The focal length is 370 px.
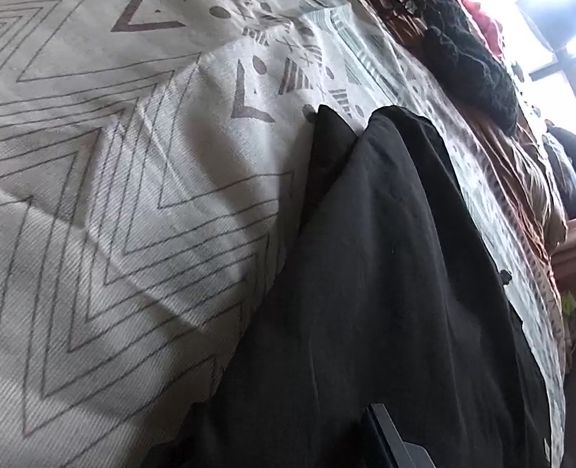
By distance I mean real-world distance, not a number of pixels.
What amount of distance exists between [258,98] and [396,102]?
1.039 ft

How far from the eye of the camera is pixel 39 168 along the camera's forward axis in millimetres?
95

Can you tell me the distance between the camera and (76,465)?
0.217 ft

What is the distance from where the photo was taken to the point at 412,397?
0.14m

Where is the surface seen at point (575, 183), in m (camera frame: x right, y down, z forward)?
(1.474, -0.358, 1.499)

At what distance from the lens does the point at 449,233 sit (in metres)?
0.24

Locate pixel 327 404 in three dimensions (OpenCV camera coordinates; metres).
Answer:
(0.012, 0.051, 0.103)

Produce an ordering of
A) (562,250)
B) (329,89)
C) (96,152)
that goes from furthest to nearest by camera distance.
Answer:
(562,250) > (329,89) > (96,152)

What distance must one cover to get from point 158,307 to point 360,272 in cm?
7.7

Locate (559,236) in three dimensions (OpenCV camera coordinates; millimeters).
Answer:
(1047, -53, 1163)

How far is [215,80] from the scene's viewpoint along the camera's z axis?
166 mm

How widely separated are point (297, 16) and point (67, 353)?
0.34m

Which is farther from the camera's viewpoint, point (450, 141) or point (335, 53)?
point (450, 141)

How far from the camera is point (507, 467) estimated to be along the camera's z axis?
7.71 inches

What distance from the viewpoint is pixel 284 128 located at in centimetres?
19.9

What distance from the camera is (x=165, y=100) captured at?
0.469ft

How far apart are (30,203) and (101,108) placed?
0.163 ft

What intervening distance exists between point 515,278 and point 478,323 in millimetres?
520

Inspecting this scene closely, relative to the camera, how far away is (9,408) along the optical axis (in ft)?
0.20

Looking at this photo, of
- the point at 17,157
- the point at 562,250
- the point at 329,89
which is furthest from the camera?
the point at 562,250

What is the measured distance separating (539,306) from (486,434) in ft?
2.48
